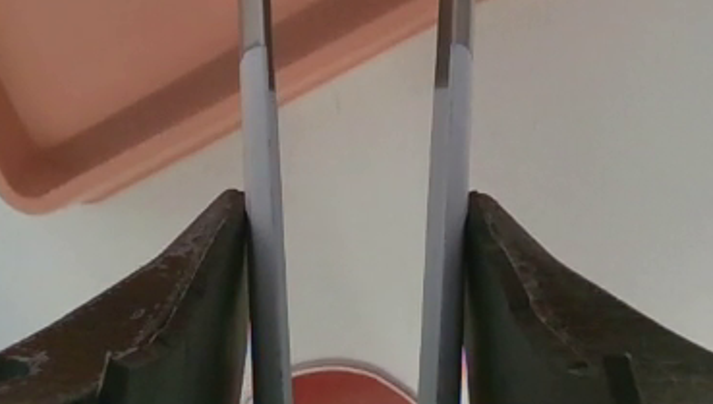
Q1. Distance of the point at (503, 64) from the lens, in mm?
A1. 295 mm.

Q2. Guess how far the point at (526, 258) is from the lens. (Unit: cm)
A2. Maybe 11.1 cm.

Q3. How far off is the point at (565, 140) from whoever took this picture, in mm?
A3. Looks like 296 mm.

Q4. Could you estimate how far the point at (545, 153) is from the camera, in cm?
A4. Its depth is about 30.0 cm.

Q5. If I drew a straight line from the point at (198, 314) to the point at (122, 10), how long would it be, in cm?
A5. Best guess: 24.8 cm.

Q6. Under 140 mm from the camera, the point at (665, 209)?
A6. no

